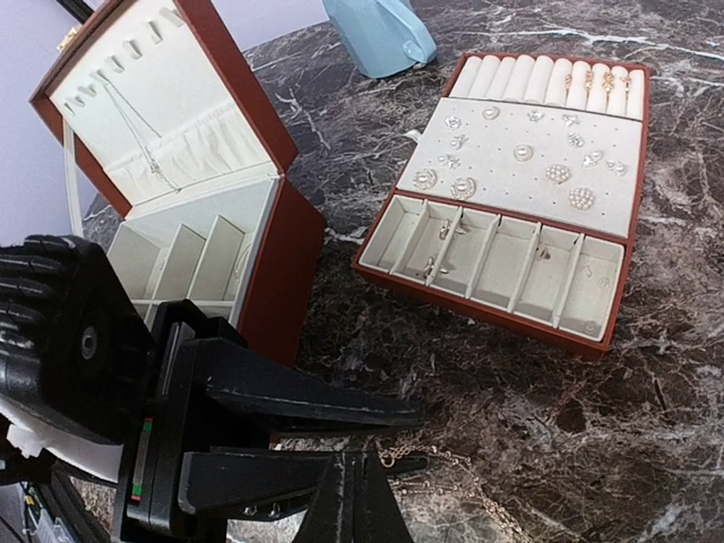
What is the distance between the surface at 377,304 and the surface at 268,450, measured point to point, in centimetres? about 14.9 cm
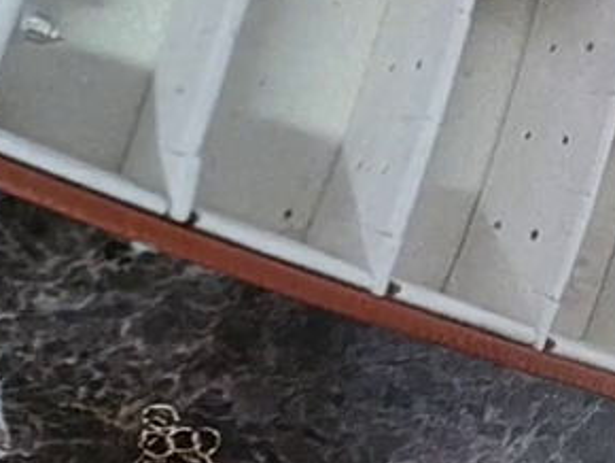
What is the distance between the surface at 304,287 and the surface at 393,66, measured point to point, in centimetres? about 3.2 cm
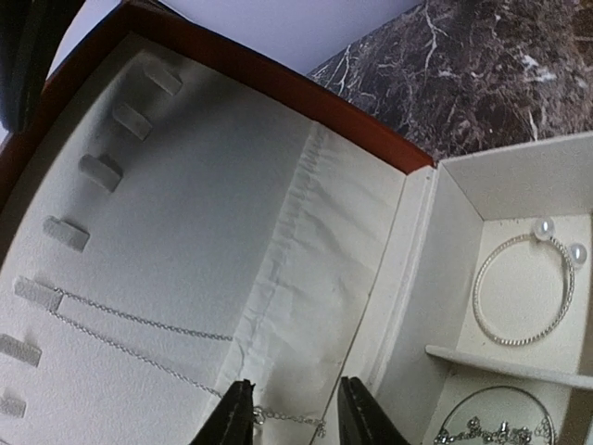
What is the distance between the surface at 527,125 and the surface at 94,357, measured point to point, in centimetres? about 27.0 cm
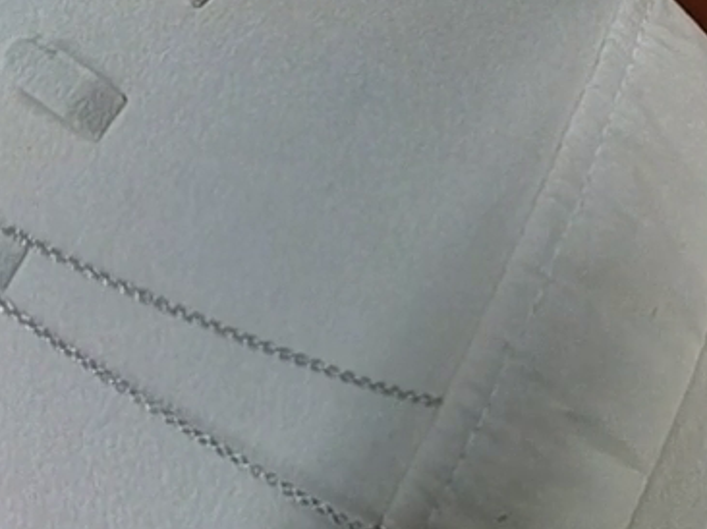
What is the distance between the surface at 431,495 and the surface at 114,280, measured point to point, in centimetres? about 5.5 cm
